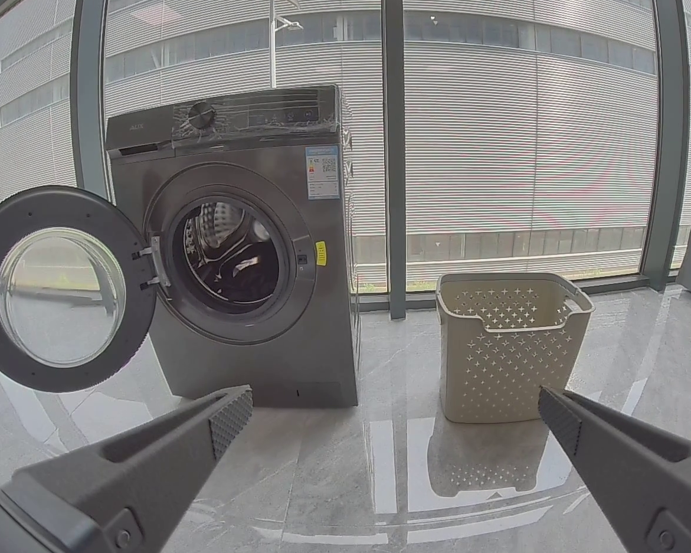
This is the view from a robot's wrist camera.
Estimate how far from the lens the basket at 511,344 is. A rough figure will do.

roughly 630 mm

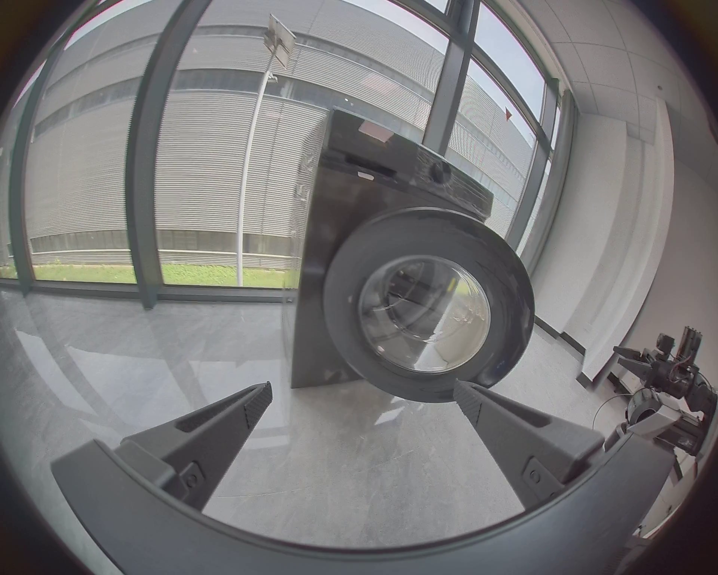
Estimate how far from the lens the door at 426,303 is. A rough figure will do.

roughly 649 mm

